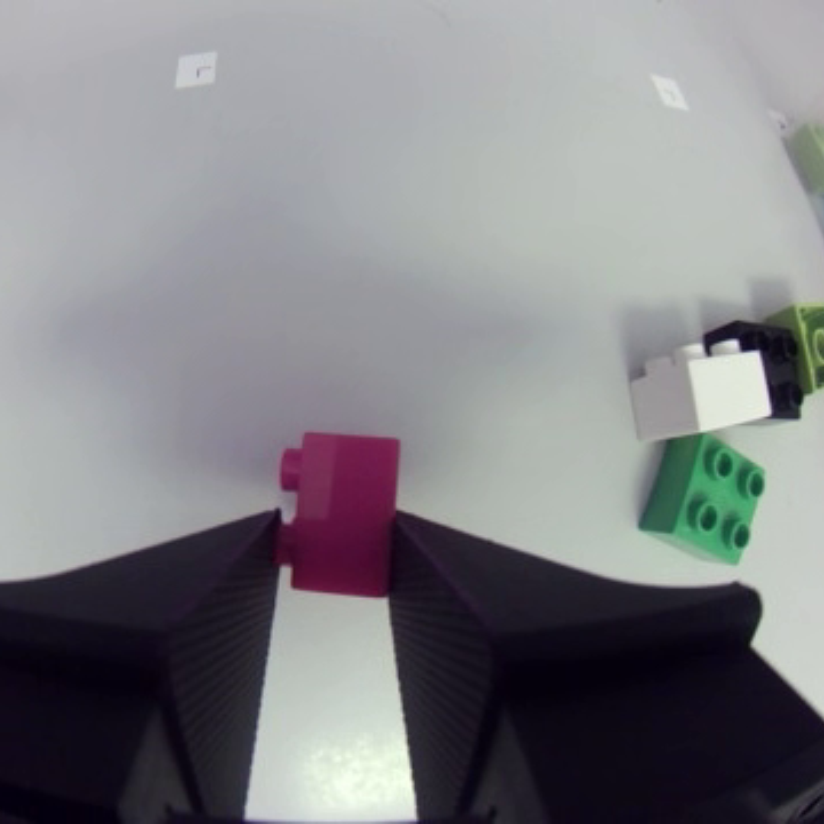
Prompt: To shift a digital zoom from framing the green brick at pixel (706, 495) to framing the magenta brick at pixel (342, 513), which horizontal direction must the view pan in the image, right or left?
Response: left

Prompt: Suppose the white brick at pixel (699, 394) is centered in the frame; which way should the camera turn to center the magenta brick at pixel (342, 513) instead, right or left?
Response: left

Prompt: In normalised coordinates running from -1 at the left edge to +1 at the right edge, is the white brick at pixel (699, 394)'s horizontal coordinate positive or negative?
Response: positive

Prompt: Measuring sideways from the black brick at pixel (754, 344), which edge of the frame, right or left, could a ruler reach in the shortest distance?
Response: right

